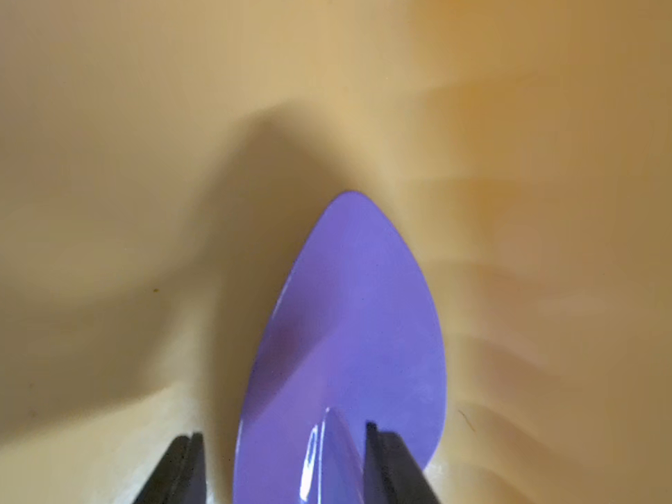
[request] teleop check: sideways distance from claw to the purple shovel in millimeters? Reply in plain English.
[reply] The side offset from the fingertips to the purple shovel works out to 18 mm to the right.
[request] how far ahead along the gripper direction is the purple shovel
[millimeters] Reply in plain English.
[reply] Projected onto the approach axis, the distance from the fingertips to the purple shovel comes to 27 mm.
